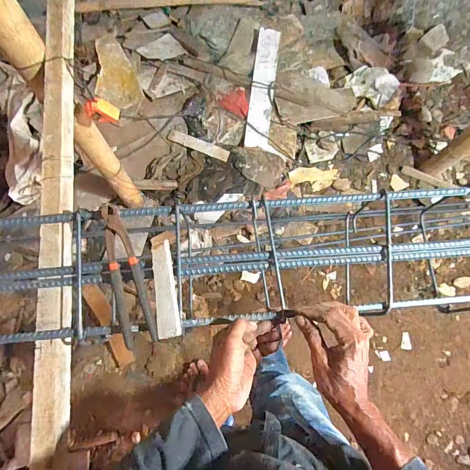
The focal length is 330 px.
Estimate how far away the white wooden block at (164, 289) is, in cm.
49.6
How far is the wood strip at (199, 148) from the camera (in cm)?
138.5
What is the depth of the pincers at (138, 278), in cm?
50.3
